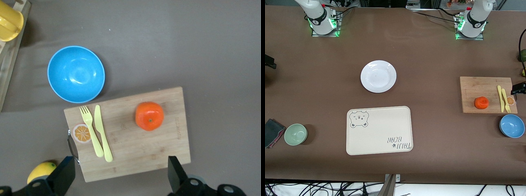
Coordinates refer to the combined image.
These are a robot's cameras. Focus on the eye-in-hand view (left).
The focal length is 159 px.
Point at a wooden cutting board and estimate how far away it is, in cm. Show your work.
Location: (130, 151)
Endpoints: (76, 145), (186, 124)
Size in pixels = sqrt((186 - 76)^2 + (145 - 124)^2) = 112 px
True size: about 32.2 cm
Depth = focal length * true size / size in pixels = 159 * 32.2 / 112 = 45.7 cm
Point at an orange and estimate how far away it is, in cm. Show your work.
Location: (149, 116)
Endpoints: (149, 101), (149, 131)
Size in pixels = 131 - 101 = 30 px
True size: about 7.4 cm
Depth = focal length * true size / size in pixels = 159 * 7.4 / 30 = 39.2 cm
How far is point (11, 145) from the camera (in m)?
0.460
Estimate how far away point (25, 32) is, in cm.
40.0
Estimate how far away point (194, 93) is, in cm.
45.0
